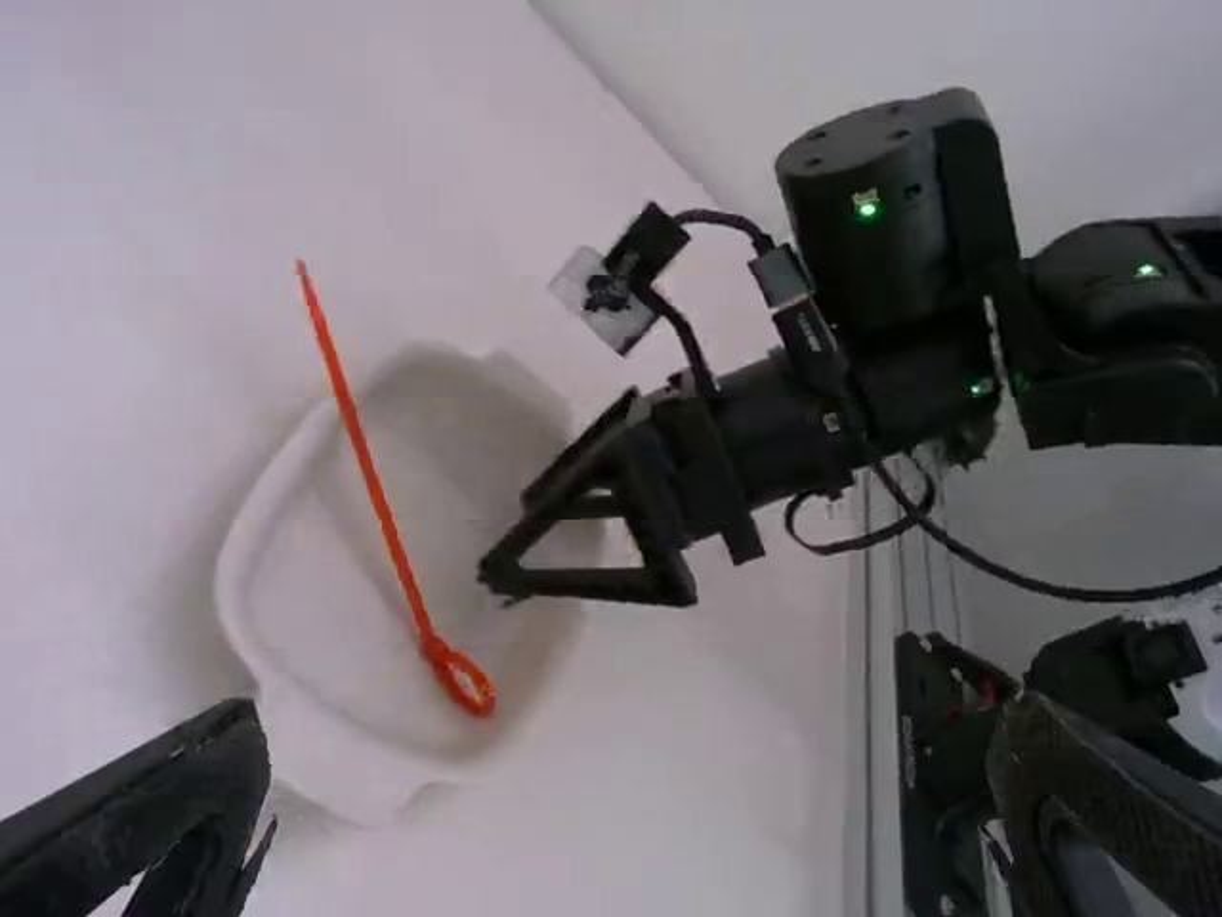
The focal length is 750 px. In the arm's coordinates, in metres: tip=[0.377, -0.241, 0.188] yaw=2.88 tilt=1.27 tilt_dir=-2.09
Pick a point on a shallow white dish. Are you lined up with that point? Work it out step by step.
Shallow white dish: at (258, 554)
Spot straight below the gripper: below the image
Offset right in the image ≈ -0.024 m
Offset up in the image ≈ 0.126 m
Image right, in the arm's axes = (cos(yaw), sin(yaw)) = (cos(2.88), sin(2.88)) = (-0.966, 0.259)
Image up, in the arm's axes = (-sin(yaw), cos(yaw)) = (-0.259, -0.966)
Move = offset right · image right + offset up · image up = -0.024 · (-0.966, 0.259) + 0.126 · (-0.259, -0.966) = (-0.009, -0.128) m
Target = tip + move = (0.377, -0.241) + (-0.009, -0.128) = (0.368, -0.369) m
Distance to move = √((-0.009)² + (-0.128)²) = 0.128 m
Lined up (within 0.02 m)? 0.128 ≥ 0.02, so no
